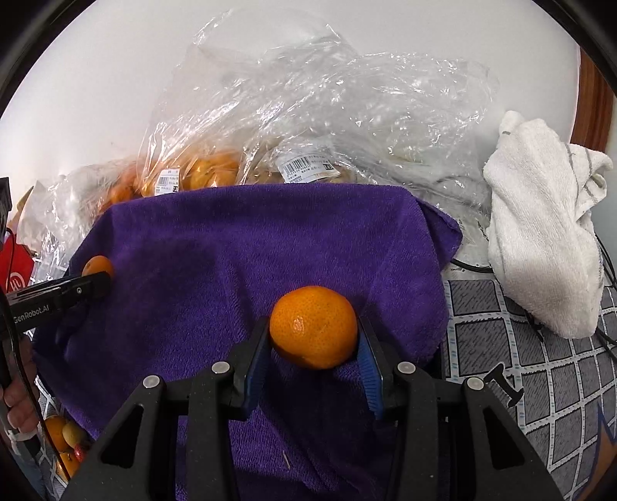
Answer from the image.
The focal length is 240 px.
nearest to cam (the large orange located at (313, 326)|the purple towel)	The large orange.
the grid-patterned cloth located at (481, 343) distance to camera	11 centimetres.
true width of the large orange located at (313, 326)	4 centimetres.
